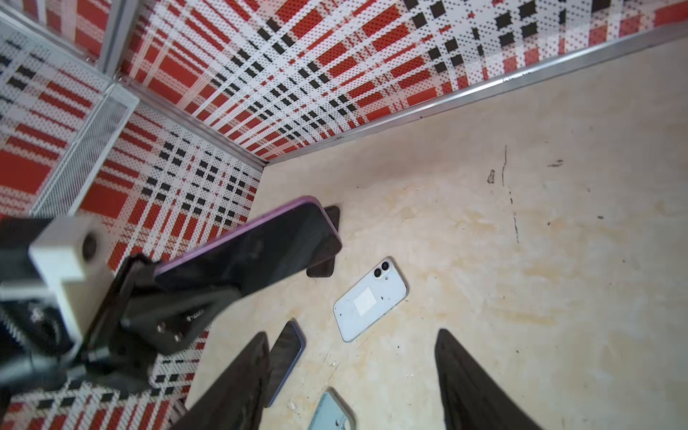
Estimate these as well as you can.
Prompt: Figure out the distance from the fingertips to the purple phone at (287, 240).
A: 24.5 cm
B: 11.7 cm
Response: B: 11.7 cm

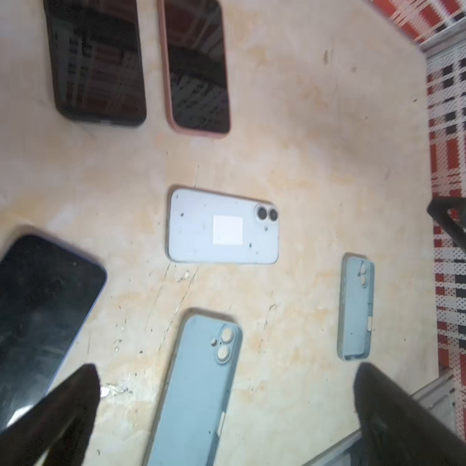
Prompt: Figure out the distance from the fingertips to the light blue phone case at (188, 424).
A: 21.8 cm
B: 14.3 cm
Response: A: 21.8 cm

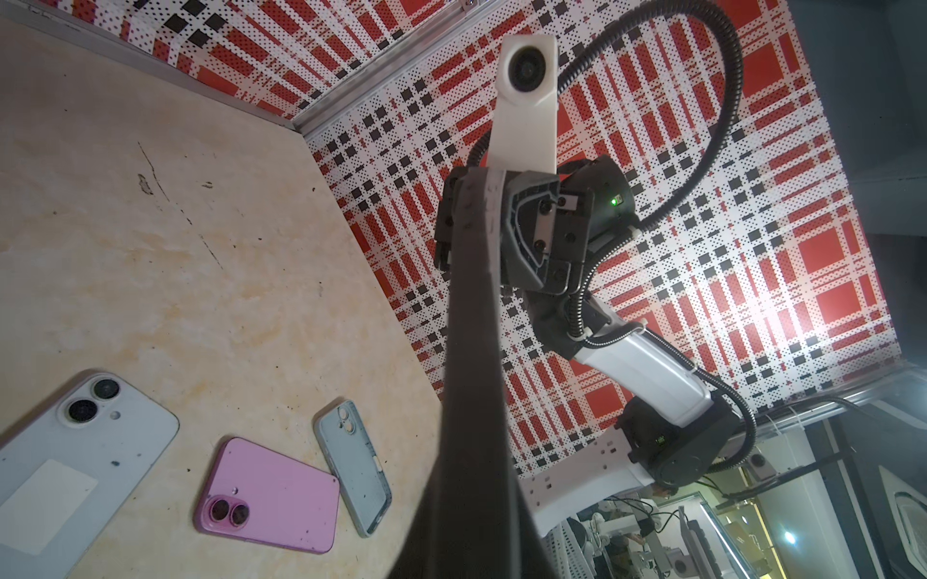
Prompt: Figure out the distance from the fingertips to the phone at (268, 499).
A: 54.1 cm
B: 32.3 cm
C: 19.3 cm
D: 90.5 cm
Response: B: 32.3 cm

